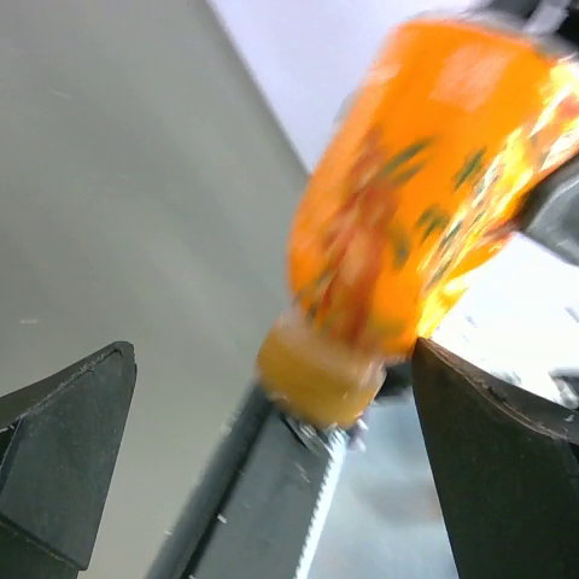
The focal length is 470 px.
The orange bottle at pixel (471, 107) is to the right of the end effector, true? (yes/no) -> Yes
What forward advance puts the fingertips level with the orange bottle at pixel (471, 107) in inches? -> 0.7 inches
